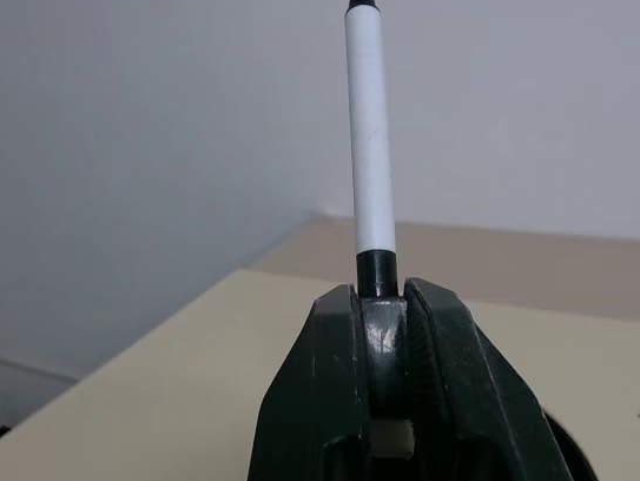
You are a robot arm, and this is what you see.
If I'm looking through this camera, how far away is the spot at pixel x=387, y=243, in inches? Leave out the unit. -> 3.8
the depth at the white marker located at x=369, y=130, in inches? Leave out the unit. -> 4.0
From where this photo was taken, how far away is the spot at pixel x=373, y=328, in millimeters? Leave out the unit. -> 84
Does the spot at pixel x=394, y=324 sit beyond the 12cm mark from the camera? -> no
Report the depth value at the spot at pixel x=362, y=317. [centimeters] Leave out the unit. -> 8.5
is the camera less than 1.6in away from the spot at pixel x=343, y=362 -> no
